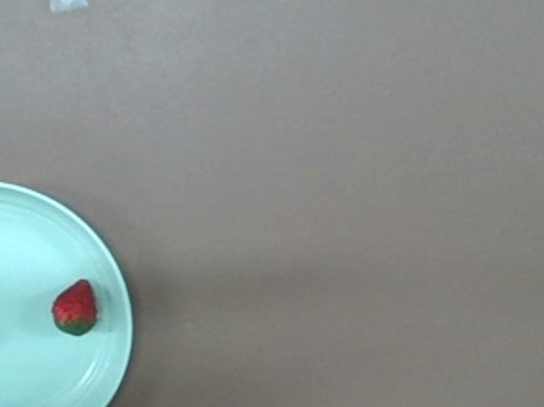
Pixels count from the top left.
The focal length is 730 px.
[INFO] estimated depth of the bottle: not in the image
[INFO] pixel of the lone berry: (74,306)
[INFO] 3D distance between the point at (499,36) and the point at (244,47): 173 mm
